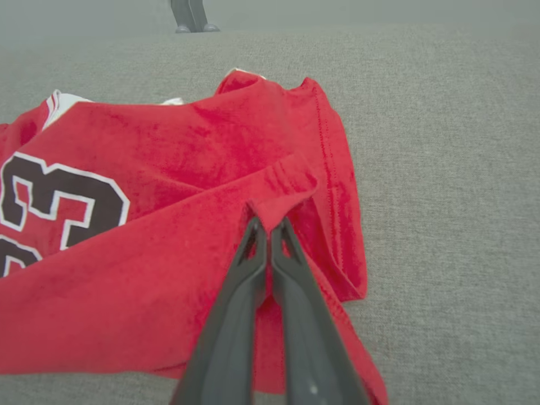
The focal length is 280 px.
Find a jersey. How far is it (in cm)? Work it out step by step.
Position in the image: (76, 208)
Opposite edges: (135, 370), (156, 105)
Apparent size = √((156 - 135)² + (370 - 105)²) = 266 px
True size ≈ 14.1 cm
Distance = focal length · true size / apparent size = 280 · 14.1 / 266 = 14.8 cm
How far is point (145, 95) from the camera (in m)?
0.256
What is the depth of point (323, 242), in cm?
14.0
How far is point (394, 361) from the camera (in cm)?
12.8
